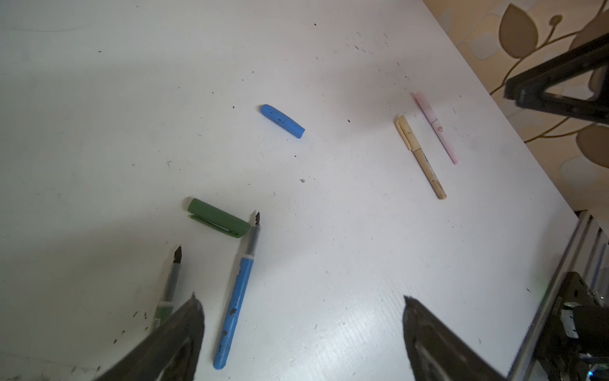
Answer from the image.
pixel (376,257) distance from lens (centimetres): 25.6
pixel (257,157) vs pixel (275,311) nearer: pixel (275,311)
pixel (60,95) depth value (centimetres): 19.7
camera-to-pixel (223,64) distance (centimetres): 27.0
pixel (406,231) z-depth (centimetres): 28.3
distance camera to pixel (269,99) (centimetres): 27.6
